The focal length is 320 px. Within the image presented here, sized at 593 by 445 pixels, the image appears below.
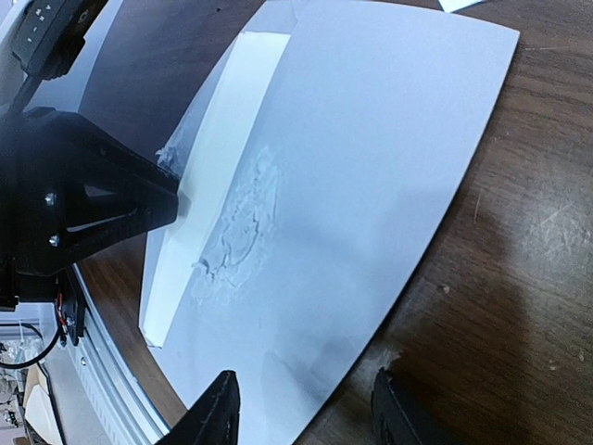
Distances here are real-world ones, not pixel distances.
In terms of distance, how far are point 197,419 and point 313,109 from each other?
0.11 metres

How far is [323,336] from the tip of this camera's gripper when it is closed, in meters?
0.02

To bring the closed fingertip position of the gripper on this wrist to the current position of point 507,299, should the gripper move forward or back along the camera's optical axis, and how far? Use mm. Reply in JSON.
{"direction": "back", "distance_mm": 18}

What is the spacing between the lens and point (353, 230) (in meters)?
0.10

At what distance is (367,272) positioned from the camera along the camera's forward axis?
0.10 metres

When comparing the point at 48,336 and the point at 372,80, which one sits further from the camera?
the point at 48,336

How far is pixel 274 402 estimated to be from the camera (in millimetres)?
116

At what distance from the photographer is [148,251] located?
181mm

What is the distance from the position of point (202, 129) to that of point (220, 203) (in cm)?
4.8

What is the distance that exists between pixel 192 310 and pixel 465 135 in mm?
143

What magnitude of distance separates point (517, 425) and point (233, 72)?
192mm

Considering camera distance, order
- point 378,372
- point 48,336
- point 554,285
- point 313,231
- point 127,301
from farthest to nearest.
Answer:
point 48,336, point 127,301, point 313,231, point 378,372, point 554,285

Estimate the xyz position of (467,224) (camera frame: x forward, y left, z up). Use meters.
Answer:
(0.084, -0.049, -0.001)

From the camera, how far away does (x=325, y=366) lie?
104mm

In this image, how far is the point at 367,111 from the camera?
0.341 feet

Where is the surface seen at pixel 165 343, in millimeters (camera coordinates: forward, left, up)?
(166, 81, -73)

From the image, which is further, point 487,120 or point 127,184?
point 127,184

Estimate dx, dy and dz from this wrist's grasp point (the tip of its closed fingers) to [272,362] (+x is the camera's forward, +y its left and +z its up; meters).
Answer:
(0.025, 0.013, -0.002)

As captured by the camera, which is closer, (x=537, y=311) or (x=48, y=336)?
(x=537, y=311)

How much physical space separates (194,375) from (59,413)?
56.3cm

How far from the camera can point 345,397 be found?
0.10m

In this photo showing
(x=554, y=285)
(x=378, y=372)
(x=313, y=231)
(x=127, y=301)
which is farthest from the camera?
(x=127, y=301)

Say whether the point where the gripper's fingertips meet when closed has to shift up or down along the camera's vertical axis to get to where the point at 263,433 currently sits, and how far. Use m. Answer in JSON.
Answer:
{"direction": "down", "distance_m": 0.040}

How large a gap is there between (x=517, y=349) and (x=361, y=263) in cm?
5.7

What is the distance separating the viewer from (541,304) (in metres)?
0.07

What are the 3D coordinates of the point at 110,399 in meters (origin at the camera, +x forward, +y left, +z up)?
(0.221, 0.175, -0.164)

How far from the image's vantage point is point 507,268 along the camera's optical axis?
7.6 cm
